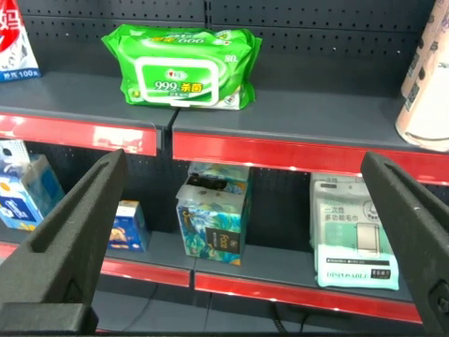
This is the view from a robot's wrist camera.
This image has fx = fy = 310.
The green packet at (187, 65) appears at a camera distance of 41.3 cm.
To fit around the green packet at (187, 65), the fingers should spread 11.1 cm.
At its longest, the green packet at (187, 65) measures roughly 18.5 cm.
